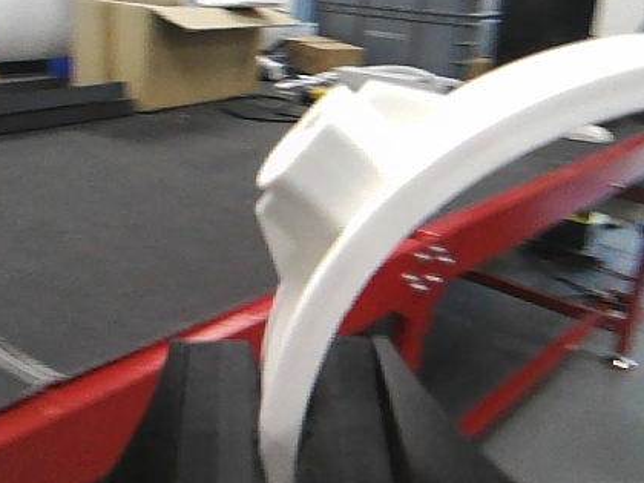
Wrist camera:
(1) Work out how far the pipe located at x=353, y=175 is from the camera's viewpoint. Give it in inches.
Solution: 3.9
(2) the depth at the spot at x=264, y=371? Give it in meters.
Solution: 0.102
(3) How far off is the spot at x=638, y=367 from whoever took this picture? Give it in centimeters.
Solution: 348.0
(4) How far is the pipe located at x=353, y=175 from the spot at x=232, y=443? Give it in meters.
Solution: 0.037
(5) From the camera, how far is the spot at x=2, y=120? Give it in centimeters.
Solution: 139.8
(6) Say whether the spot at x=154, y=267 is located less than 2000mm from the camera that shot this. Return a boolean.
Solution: true
